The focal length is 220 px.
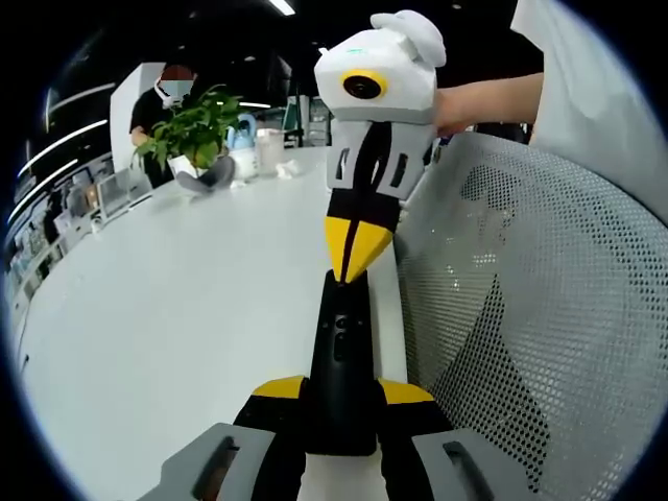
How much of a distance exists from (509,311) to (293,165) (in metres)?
0.578

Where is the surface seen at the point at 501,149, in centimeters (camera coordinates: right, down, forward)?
(14.2, -11.0, 14.4)

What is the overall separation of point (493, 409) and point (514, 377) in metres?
0.025

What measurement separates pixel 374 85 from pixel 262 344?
0.609ft

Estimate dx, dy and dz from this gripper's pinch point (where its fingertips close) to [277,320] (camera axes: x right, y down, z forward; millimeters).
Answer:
(-52, -10, 42)

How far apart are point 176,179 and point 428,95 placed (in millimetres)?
581

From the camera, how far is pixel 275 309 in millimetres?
176

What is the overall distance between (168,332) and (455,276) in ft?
0.855

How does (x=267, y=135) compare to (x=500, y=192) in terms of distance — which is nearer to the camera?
(x=500, y=192)

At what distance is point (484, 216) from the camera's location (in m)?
0.162

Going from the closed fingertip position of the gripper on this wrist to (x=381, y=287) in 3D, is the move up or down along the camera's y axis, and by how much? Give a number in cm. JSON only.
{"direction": "up", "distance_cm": 3.4}

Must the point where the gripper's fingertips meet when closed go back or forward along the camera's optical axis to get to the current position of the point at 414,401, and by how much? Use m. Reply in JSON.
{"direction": "back", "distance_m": 0.043}

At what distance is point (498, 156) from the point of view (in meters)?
0.148

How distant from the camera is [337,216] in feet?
0.506

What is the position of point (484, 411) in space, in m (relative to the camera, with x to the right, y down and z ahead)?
(0.093, 0.096, 0.104)

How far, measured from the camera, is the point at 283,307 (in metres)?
0.179

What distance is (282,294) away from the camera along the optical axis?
191 mm

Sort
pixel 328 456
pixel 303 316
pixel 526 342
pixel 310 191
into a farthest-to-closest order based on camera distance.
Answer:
pixel 310 191 → pixel 303 316 → pixel 526 342 → pixel 328 456

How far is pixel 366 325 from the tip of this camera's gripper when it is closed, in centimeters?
3.0

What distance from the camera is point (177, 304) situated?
0.173 meters

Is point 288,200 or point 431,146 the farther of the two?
point 288,200

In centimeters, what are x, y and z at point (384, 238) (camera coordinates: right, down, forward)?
(2.5, -2.0, 14.5)

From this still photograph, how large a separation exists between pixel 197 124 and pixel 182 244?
1.295 ft

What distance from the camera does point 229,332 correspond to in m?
0.154

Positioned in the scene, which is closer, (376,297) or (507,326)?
(507,326)

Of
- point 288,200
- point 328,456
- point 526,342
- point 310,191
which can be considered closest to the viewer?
point 328,456

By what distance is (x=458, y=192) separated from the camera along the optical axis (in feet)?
0.626
